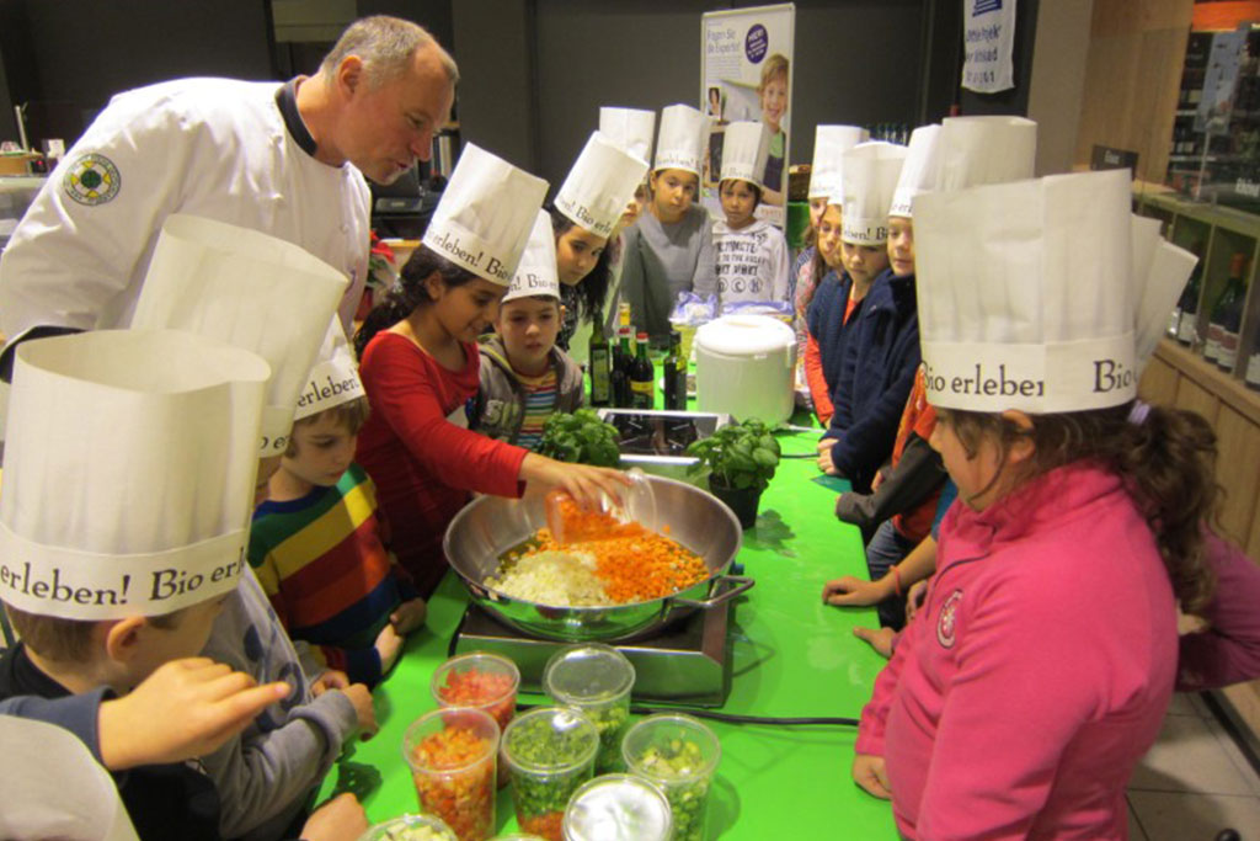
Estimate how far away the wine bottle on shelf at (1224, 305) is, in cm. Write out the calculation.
Edge pixels: (1237, 252), (1218, 366)
Physical span ≈ 37.9 cm
Span in the image = √((1237 - 1218)² + (366 - 252)²) = 116 px
Focal length ≈ 830 px
Depth = focal length · physical span / span in the image = 830 · 37.9 / 116 = 271.2 cm
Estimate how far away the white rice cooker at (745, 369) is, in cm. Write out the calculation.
Edge pixels: (745, 313), (745, 420)
Physical span ≈ 27.3 cm
Span in the image = 420 - 313 = 107 px
Depth = focal length · physical span / span in the image = 830 · 27.3 / 107 = 211.8 cm
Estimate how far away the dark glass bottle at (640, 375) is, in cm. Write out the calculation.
Edge pixels: (642, 332), (642, 409)
Physical span ≈ 20.2 cm
Span in the image = 409 - 332 = 77 px
Depth = focal length · physical span / span in the image = 830 · 20.2 / 77 = 217.7 cm
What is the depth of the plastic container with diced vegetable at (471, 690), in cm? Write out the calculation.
Edge pixels: (433, 675), (516, 702)
Physical span ≈ 10.5 cm
Span in the image = √((516 - 433)² + (702 - 675)²) = 87 px
Depth = focal length · physical span / span in the image = 830 · 10.5 / 87 = 100.2 cm
